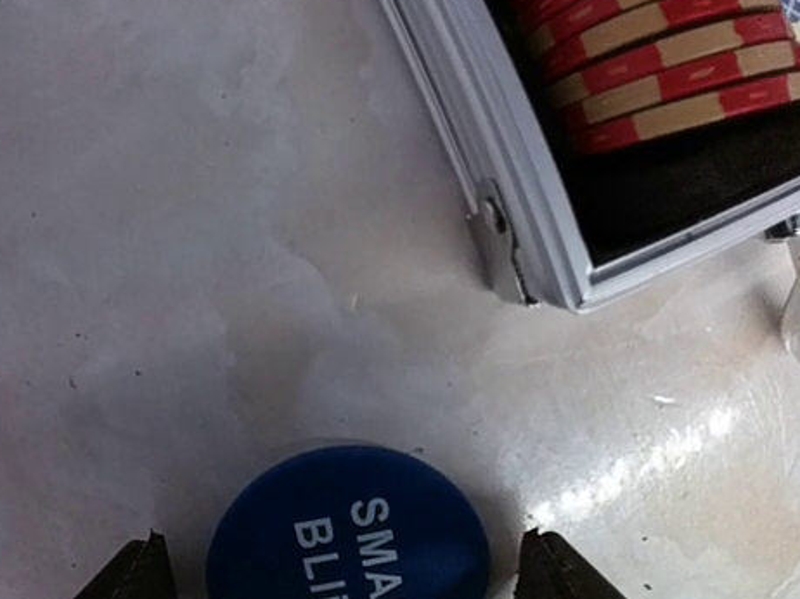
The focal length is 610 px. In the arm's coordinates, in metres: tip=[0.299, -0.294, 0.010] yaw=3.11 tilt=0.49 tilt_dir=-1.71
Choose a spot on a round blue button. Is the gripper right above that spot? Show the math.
Round blue button: pixel (347, 560)
Where the gripper would land: (343, 568)
Gap right in the image ≈ 0.001 m
Gap up in the image ≈ 0.002 m
Image right, in the arm's axes = (cos(yaw), sin(yaw)) = (cos(3.11), sin(3.11)) = (-1.000, 0.032)
Image up, in the arm's axes = (-sin(yaw), cos(yaw)) = (-0.032, -1.000)
Move = gap right * image right + gap up * image up = 0.001 * (-1.000, 0.032) + 0.002 * (-0.032, -1.000) = (-0.001, -0.002) m
Goal = tip + move = (0.299, -0.294) + (-0.001, -0.002) = (0.298, -0.296) m
Distance to move = sqrt((-0.001)^2 + (-0.002)^2) = 0.002 m
Lined up (within 0.02 m)? 0.002 < 0.02, so yes
